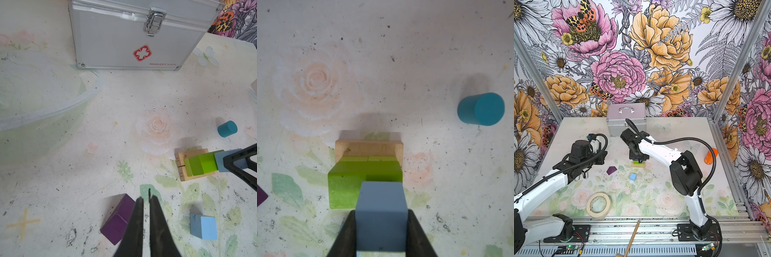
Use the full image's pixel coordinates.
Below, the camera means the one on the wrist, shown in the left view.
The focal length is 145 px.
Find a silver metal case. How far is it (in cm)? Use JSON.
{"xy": [125, 33], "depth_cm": 24.8}
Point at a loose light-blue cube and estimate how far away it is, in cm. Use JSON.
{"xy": [203, 227], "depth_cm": 22.8}
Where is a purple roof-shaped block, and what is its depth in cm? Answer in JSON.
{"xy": [119, 219], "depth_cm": 19.4}
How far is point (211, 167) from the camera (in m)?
0.24
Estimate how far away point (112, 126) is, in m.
0.27
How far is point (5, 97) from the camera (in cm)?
22.6
